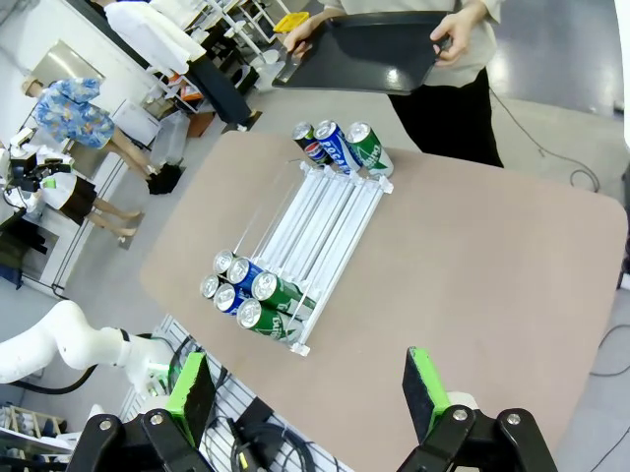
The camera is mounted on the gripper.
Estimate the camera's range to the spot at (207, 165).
114.5 cm

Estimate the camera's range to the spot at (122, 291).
271.9 cm

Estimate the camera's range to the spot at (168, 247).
106.2 cm

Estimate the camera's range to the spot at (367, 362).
58.6 cm

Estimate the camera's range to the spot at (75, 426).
246.4 cm

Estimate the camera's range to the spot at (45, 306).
331.0 cm

